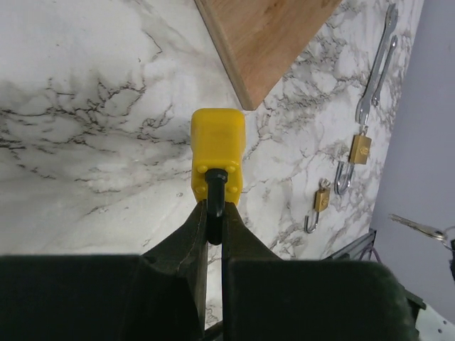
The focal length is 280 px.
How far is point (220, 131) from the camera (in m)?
0.14
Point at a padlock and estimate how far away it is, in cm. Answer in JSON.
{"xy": [362, 142], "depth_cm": 50.5}
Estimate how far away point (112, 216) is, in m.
0.18
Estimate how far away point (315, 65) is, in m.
0.34
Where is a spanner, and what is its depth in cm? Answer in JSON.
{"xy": [364, 106], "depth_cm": 49.3}
